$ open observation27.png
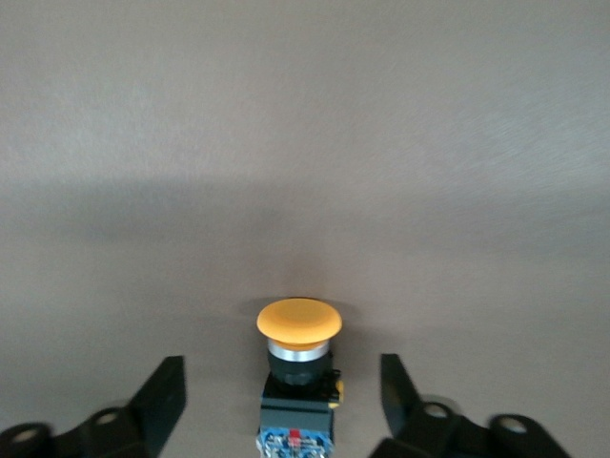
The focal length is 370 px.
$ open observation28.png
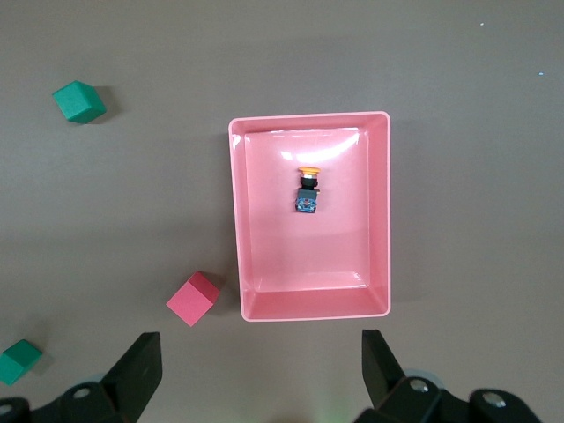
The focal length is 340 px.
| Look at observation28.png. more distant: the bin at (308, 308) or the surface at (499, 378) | the surface at (499, 378) |
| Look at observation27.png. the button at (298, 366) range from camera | 167 mm |
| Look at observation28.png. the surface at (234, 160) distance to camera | 518 mm |
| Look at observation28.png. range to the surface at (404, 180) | 609 mm |
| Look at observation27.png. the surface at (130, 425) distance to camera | 104 mm |
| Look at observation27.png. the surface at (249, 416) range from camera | 200 mm |
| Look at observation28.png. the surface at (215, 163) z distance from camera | 611 mm |
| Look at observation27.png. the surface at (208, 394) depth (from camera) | 200 mm |
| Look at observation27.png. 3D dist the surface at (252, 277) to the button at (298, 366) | 50 mm |
